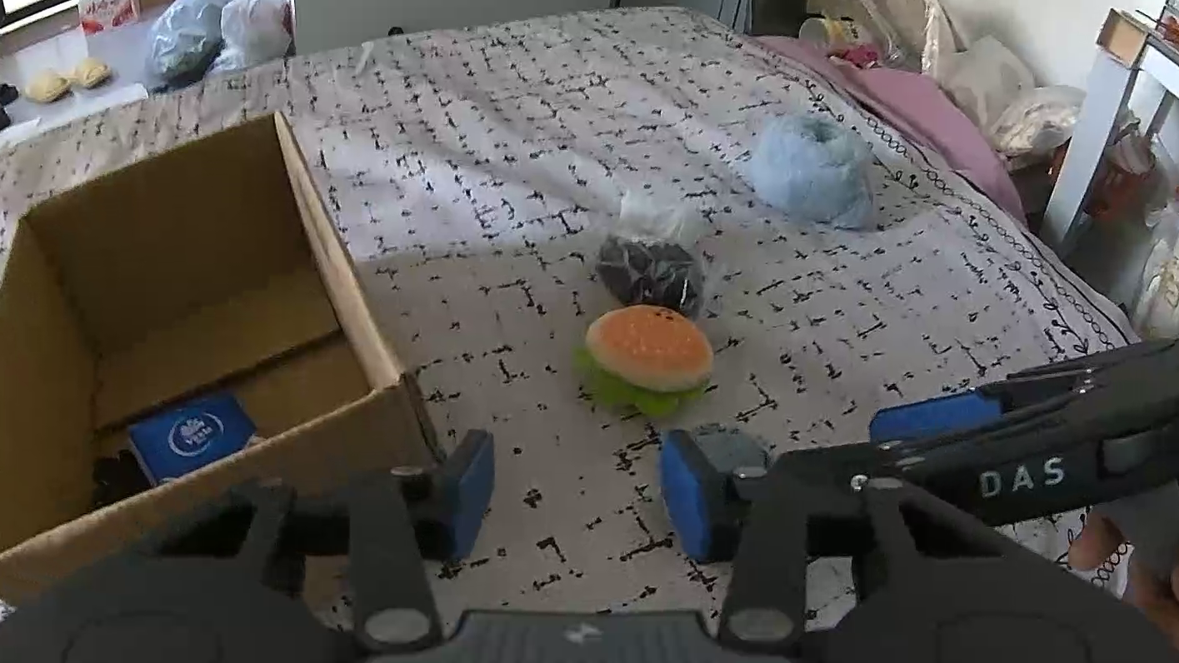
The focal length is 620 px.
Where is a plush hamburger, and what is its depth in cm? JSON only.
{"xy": [646, 358], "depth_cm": 27.9}
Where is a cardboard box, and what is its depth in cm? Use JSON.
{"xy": [197, 268], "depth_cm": 29.6}
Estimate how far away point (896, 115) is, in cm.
62.8
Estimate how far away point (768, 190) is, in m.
0.447
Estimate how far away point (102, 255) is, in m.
0.257
